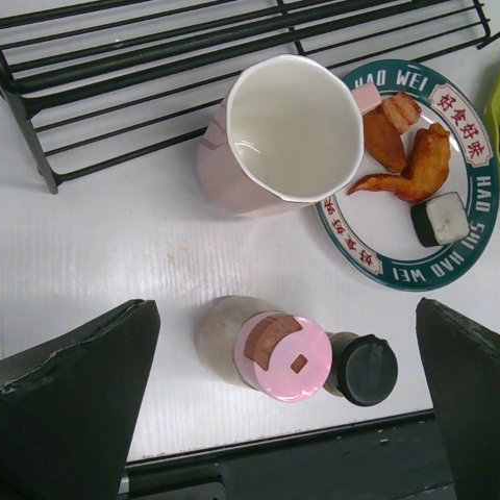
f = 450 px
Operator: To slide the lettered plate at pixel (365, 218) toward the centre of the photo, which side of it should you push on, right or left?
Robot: right
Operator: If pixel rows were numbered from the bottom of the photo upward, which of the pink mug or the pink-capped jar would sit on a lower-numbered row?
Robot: the pink-capped jar
